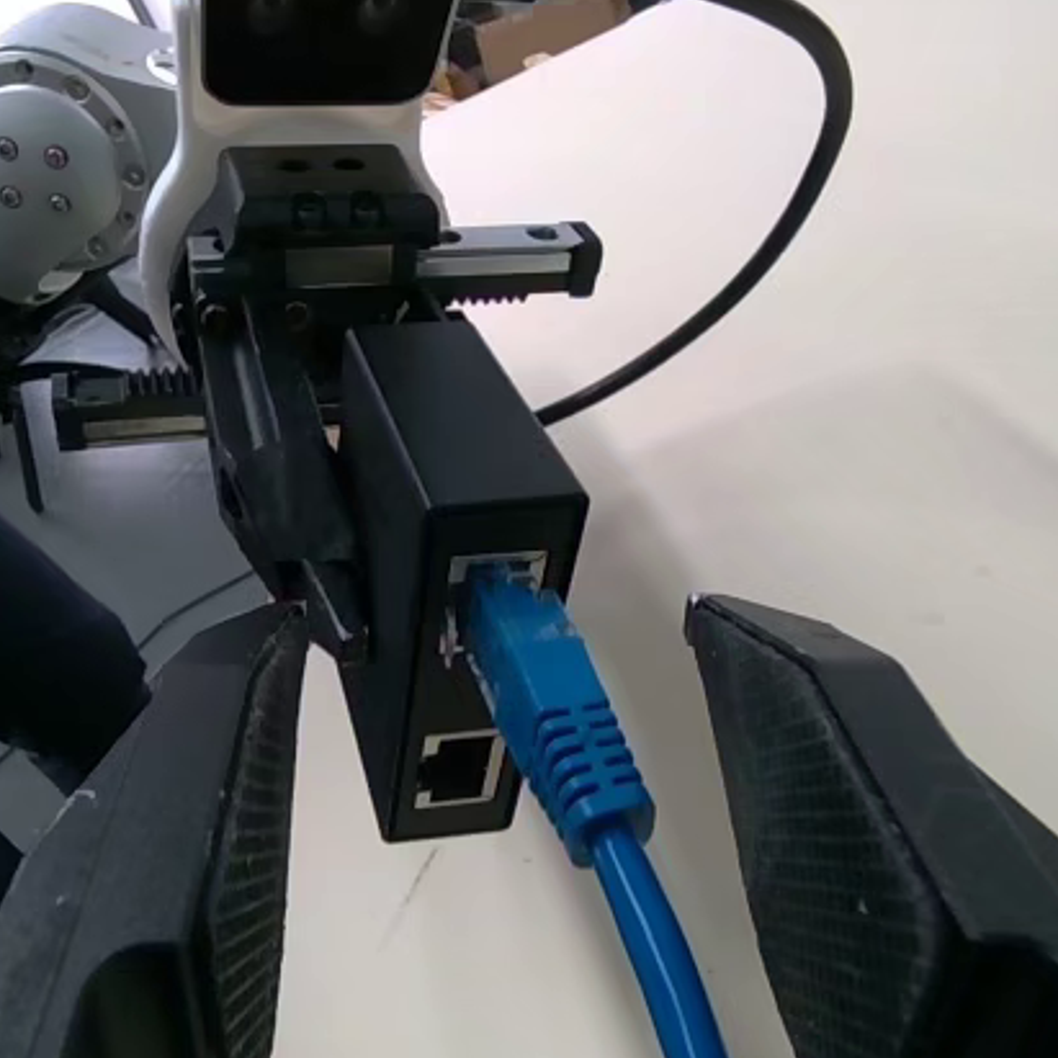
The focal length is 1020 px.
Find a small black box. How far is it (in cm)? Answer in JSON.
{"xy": [456, 477], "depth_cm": 11.7}
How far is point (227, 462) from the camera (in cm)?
14.9
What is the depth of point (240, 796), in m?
0.07
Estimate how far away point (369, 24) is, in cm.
15.1
